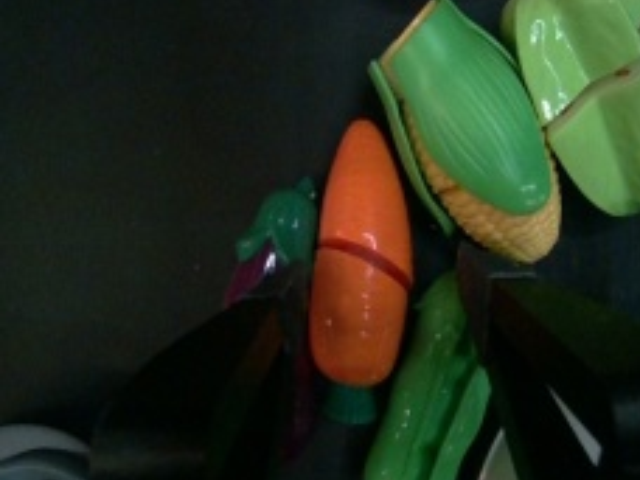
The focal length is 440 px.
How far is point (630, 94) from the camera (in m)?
0.137
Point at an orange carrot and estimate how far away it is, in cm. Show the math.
Position in the image: (363, 265)
Edge pixels: (319, 248), (411, 260)
Size in pixels = √((411 − 319)² + (260 − 248)²) = 93 px
True size ≈ 3.3 cm
Depth = focal length × true size ÷ size in pixels = 440 × 3.3 ÷ 93 = 15.6 cm
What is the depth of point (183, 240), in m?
0.180
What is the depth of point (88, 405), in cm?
18.1
